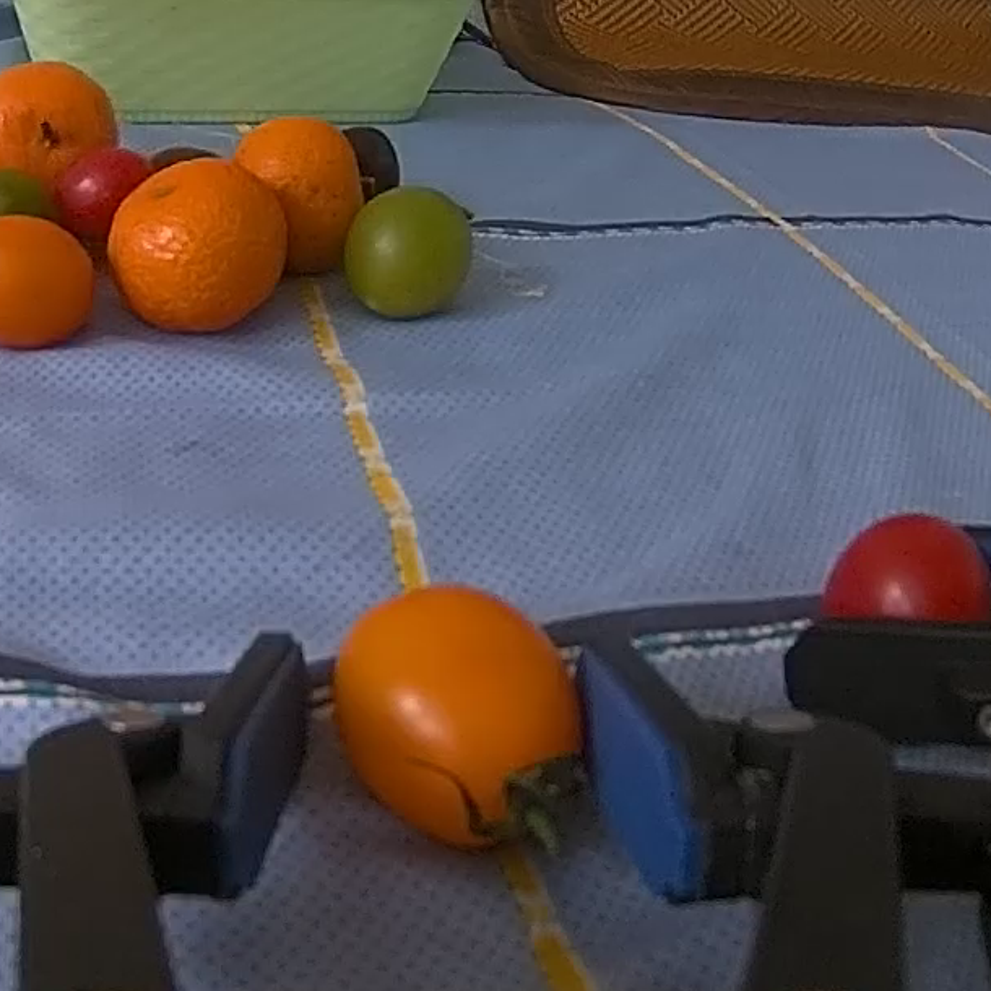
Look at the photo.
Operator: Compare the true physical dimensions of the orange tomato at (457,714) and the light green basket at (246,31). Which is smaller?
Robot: The orange tomato.
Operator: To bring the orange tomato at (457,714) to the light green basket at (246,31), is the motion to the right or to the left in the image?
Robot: Left.
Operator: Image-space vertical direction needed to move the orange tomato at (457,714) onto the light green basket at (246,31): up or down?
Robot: Up.
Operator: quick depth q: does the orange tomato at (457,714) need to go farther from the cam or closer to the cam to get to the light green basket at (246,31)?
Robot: Farther.
